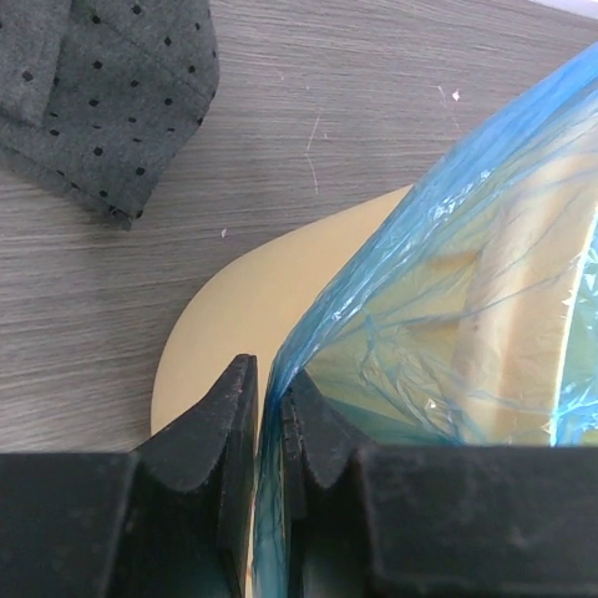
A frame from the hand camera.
Operator: Determine whether the trash bag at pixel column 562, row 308 is positioned to the right of the gripper in the frame.
Robot: Yes.
Operator: Determine whether the dark grey dotted cloth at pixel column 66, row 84 is within 50 centimeters of the end-effector fingertips.
Robot: Yes.
